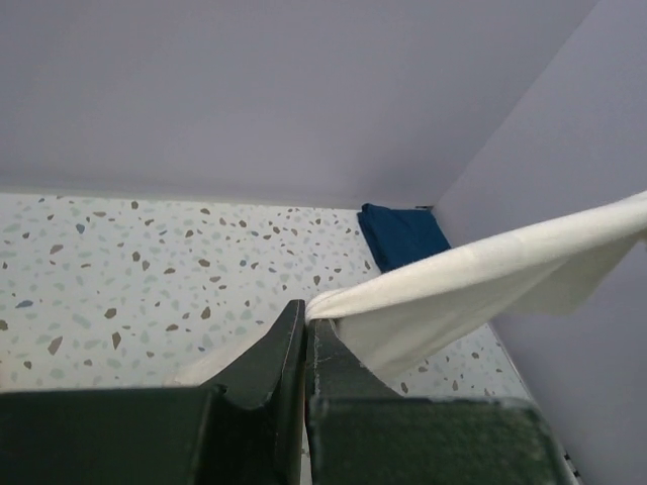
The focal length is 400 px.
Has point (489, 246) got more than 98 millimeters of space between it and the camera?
yes

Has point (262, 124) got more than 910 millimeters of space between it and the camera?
no

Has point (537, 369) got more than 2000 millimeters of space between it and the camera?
no

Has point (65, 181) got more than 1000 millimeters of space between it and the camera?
no

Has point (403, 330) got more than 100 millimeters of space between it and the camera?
yes

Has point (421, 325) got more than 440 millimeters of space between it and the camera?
no

